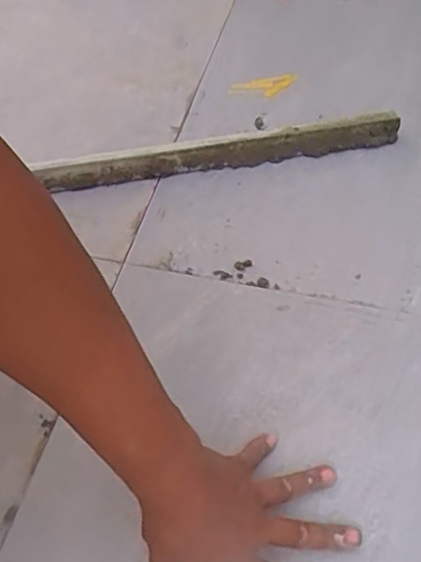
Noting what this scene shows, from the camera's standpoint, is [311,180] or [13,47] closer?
[311,180]

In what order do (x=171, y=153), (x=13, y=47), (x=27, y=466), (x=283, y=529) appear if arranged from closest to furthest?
(x=283, y=529)
(x=27, y=466)
(x=171, y=153)
(x=13, y=47)

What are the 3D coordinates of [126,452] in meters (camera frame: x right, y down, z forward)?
(-0.050, 0.102, 0.366)

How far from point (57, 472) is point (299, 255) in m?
0.316

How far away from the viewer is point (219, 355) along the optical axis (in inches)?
22.22

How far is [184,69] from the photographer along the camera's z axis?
0.802 meters

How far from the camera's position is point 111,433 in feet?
1.177

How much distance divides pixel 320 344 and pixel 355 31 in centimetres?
64.4

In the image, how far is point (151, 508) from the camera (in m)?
0.392

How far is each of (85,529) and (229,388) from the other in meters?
0.163

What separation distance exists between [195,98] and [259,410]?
42.5 cm

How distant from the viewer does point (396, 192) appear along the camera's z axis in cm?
68.6

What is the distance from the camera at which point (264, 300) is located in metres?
0.605

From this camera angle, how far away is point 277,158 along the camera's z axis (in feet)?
2.332

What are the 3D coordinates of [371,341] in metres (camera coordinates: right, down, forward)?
(0.156, 0.058, 0.574)

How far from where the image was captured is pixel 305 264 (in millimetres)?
629

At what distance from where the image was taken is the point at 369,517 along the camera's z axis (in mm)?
483

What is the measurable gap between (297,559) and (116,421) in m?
0.207

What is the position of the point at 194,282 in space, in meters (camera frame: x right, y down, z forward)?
(-0.016, 0.001, 0.620)

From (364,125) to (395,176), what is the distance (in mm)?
74

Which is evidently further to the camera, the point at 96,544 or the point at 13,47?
the point at 13,47

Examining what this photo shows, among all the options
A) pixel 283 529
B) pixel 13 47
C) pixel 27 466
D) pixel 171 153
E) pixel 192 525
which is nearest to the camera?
pixel 192 525

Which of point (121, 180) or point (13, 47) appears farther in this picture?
point (13, 47)
